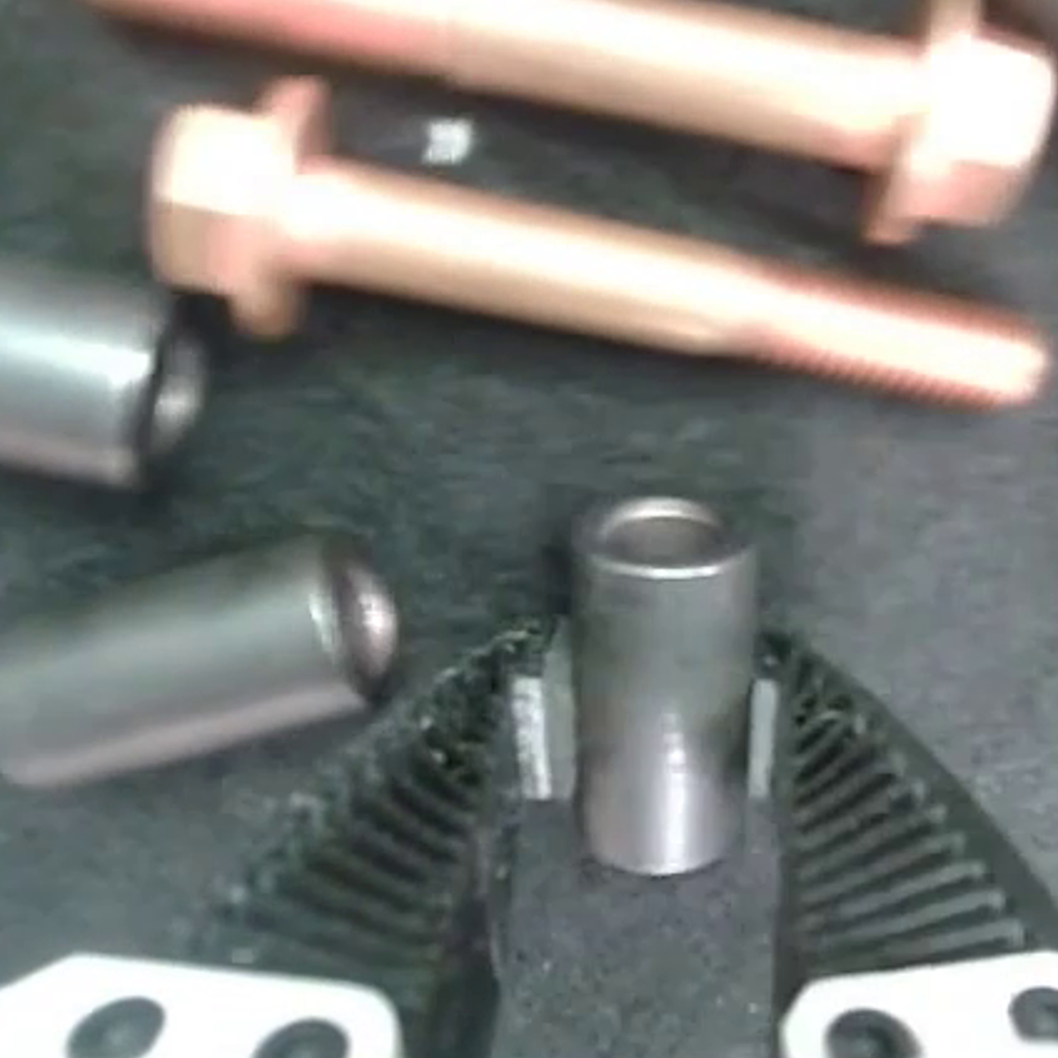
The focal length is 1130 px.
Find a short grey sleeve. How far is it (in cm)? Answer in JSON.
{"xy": [660, 582], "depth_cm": 11.1}
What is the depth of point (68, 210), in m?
0.126
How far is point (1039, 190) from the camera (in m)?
0.120
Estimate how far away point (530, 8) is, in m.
0.111
